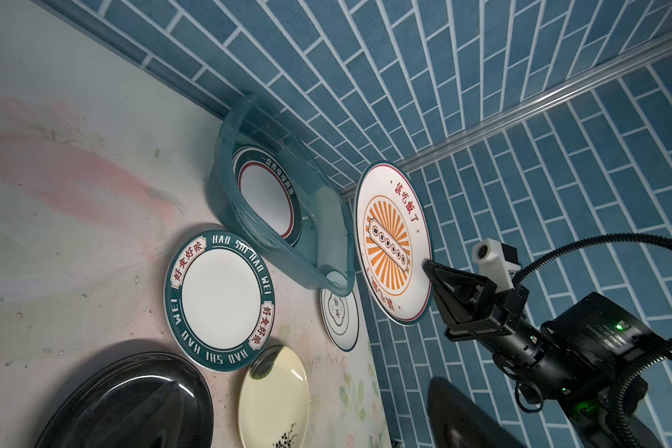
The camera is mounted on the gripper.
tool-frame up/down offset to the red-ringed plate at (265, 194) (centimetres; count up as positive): -4.7
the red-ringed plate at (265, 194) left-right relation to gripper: left
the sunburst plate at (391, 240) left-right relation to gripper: right
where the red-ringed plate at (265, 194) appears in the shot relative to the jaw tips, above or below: above
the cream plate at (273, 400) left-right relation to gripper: left
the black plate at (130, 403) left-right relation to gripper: left
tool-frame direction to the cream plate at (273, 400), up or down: down
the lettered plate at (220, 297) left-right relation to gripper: left
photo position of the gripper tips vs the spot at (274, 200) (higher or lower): lower
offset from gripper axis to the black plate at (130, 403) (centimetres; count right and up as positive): -16.1, -14.1
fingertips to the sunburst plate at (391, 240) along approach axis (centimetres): 21.3
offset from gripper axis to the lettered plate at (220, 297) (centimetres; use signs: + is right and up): -11.6, -13.7
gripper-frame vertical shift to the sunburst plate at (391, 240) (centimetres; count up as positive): -4.5
